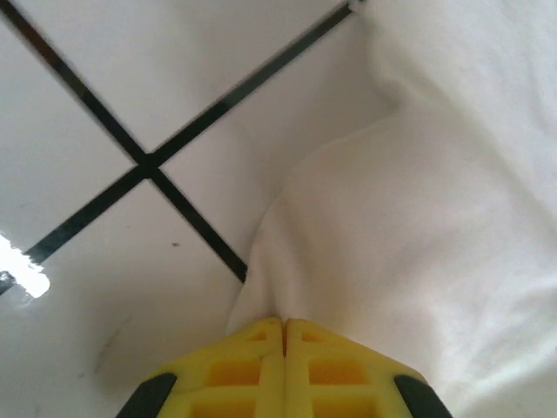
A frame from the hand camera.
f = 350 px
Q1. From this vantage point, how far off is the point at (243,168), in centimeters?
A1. 9.1 centimeters

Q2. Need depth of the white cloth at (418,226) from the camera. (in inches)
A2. 4.3 inches

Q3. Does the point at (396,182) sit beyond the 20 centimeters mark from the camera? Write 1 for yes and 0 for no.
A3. 0

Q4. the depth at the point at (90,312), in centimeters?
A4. 8.3 centimeters

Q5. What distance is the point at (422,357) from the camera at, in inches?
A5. 4.3 inches

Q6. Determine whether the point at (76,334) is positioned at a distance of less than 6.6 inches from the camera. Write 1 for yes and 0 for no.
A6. 1

